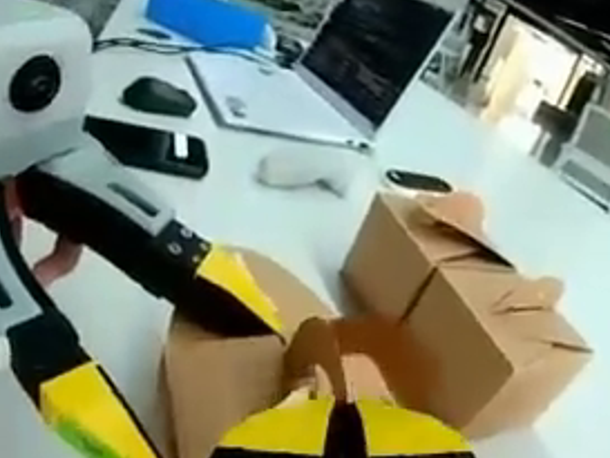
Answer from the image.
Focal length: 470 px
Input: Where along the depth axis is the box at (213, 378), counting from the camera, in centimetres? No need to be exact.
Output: ~17 cm
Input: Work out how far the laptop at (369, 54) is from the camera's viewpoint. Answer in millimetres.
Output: ~761 mm
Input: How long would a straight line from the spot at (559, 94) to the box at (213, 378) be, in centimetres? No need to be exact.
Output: ~590 cm
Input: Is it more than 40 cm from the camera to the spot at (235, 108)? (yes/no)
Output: yes
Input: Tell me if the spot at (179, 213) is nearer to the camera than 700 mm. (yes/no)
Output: yes
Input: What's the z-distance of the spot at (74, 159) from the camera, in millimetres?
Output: ~190 mm
